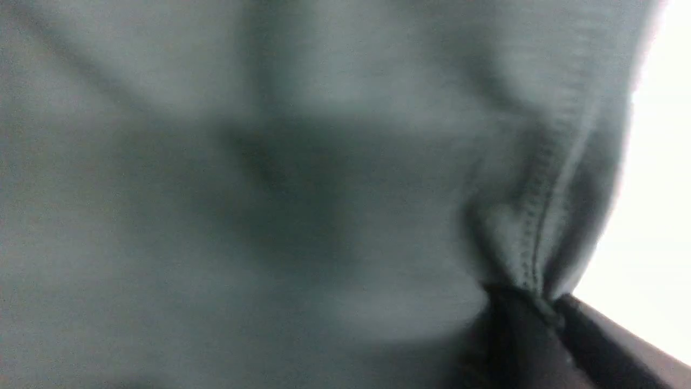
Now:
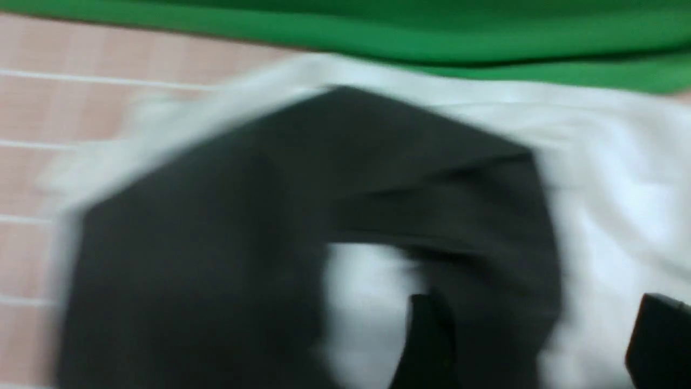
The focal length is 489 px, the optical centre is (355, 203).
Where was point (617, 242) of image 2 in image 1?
out of view
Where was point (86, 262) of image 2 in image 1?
out of view
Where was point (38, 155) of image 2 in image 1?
out of view
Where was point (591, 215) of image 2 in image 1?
out of view
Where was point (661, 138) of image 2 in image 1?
out of view
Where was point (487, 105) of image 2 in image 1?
out of view
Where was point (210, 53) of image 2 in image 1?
out of view
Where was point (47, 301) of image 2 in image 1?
out of view
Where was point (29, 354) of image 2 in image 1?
out of view
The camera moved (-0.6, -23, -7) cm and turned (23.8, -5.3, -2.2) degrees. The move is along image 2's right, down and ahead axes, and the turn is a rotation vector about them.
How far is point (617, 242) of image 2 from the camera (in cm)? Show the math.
Match in image 1: out of view, so can't triangulate
Depth ≈ 22.2 cm
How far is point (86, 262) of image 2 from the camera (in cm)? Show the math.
Match in image 1: out of view, so can't triangulate
Depth ≈ 23.4 cm
